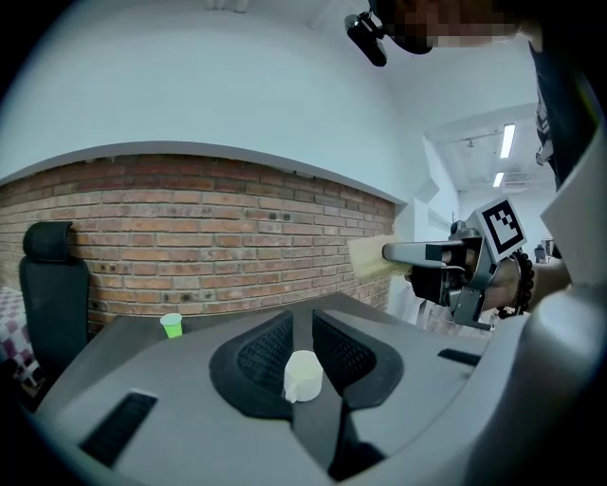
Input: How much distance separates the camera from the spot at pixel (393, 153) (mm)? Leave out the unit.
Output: 1010
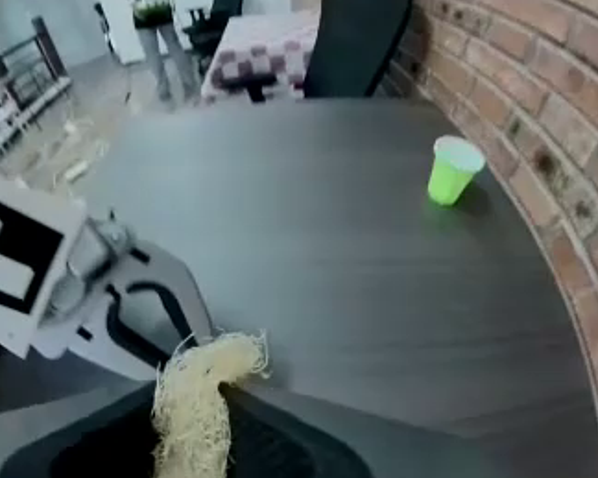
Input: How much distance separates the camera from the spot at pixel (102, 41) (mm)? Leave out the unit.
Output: 3088
